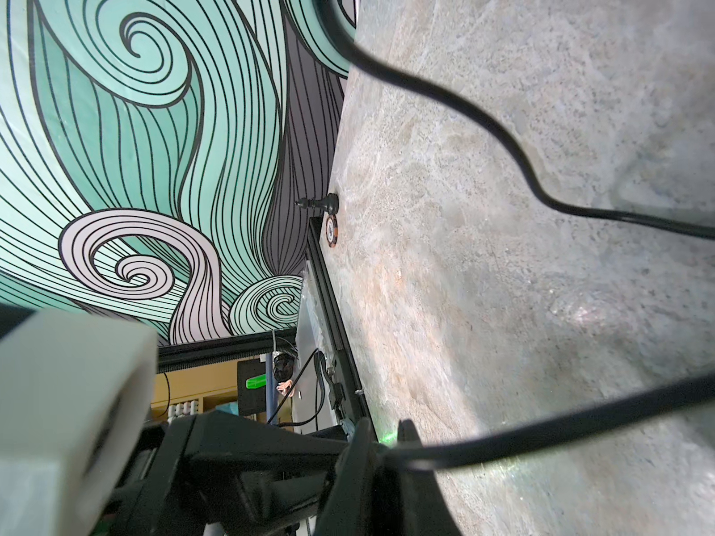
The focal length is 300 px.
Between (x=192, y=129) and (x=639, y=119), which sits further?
(x=192, y=129)

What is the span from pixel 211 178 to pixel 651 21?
0.409 m

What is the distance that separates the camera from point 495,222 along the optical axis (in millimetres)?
136

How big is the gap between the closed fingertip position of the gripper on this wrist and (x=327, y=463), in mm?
49

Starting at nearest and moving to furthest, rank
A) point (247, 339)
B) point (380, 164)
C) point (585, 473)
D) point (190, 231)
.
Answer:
point (585, 473), point (380, 164), point (190, 231), point (247, 339)

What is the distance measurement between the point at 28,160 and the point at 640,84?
1.613ft

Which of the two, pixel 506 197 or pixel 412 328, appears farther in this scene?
pixel 412 328

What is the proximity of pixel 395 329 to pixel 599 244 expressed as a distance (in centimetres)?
15.8

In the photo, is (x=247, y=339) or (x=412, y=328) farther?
(x=247, y=339)

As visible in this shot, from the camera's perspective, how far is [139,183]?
37.6 cm

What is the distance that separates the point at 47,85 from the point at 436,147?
365mm

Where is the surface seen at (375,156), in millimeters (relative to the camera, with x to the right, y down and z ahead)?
(16, -88, 254)

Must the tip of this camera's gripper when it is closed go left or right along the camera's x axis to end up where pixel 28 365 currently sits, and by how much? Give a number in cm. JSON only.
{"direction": "left", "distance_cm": 6.2}

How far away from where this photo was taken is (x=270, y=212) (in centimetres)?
44.1

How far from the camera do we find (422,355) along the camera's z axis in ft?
0.654

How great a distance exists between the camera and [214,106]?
1.106 ft

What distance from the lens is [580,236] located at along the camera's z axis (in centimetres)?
9.9

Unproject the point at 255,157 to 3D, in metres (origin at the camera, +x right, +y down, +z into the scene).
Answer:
(-0.126, -0.129, 0.384)

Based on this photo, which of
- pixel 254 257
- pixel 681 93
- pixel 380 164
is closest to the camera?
pixel 681 93

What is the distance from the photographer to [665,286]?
7.7cm

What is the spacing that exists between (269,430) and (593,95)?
165 mm

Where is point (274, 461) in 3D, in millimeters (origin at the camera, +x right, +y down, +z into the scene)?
(-32, 72, 123)

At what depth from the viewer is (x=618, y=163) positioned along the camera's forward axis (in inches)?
3.32

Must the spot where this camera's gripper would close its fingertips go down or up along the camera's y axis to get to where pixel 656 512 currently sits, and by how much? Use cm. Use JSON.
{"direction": "down", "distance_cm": 1.8}

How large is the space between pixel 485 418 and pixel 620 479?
0.061m

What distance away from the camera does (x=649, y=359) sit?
0.269 feet

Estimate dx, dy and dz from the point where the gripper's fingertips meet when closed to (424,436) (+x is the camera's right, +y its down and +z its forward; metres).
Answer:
(0.039, 0.057, 0.106)
